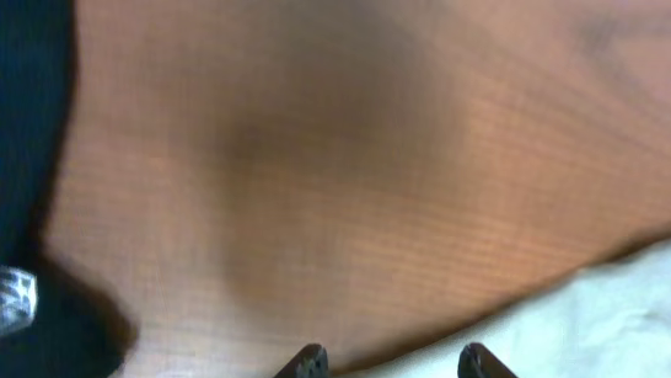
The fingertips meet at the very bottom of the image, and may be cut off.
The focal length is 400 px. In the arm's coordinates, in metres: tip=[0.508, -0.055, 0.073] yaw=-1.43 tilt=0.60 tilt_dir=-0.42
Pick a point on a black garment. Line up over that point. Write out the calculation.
Black garment: pixel (60, 356)
Spot straight below the gripper: (330, 309)
Offset right in the image: about -0.090 m
Offset up in the image: about -0.009 m
Image right, in the arm's axes = (cos(yaw), sin(yaw)) = (cos(-1.43), sin(-1.43)) = (0.140, -0.990)
Image up, in the arm's axes = (-sin(yaw), cos(yaw)) = (0.990, 0.140)
Move = offset right * image right + offset up * image up = -0.090 * (0.140, -0.990) + (-0.009) * (0.990, 0.140) = (-0.022, 0.088) m
New position = tip + move = (0.508, -0.055) + (-0.022, 0.088) = (0.486, 0.033) m
Length of the move = sqrt((-0.022)^2 + 0.088^2) = 0.091 m
Already lined up (within 0.02 m)? 0.091 >= 0.02, so no
